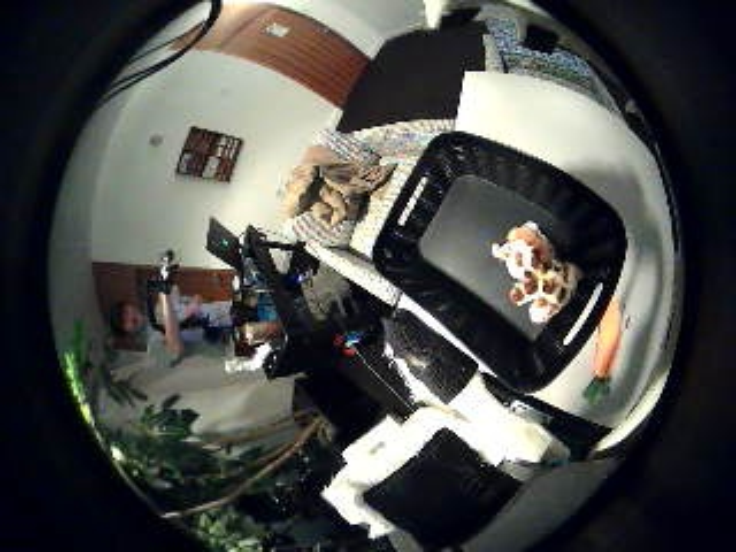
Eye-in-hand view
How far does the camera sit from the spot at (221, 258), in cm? 67.7 centimetres.
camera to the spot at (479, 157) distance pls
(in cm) 24.4 centimetres.
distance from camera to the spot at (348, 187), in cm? 80.3 centimetres.
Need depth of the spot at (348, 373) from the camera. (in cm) 150.2 centimetres.
